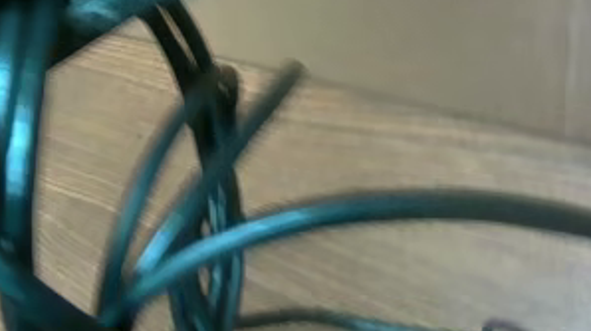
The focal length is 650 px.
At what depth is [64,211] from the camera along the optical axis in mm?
530

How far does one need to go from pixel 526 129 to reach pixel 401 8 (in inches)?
4.38

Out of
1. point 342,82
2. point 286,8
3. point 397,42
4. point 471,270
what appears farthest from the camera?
point 342,82

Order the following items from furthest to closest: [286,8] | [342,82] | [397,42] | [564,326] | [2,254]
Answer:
[342,82], [286,8], [397,42], [564,326], [2,254]

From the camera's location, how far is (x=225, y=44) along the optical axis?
1.808 ft

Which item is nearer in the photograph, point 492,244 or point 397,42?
point 492,244

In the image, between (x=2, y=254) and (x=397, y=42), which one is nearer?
(x=2, y=254)

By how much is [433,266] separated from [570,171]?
9.6 centimetres

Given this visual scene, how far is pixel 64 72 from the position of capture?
0.65m

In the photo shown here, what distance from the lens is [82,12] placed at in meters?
0.10

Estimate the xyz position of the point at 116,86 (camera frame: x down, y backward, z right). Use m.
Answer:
(-0.077, -0.605, -0.173)

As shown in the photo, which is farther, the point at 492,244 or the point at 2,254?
the point at 492,244

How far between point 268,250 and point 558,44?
0.21m

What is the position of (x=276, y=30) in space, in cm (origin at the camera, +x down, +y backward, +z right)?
(-10.0, -49.3, -1.6)

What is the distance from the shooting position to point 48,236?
0.52 meters

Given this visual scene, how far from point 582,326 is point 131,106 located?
0.40 m

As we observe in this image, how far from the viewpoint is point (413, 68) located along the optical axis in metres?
0.44

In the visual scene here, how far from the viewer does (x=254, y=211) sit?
465mm

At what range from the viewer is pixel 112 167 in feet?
1.77

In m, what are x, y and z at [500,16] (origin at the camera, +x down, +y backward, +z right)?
(-0.079, -0.372, 0.106)

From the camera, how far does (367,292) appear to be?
1.319 feet

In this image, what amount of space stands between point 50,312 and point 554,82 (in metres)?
0.35

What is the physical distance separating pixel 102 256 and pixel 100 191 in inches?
2.65
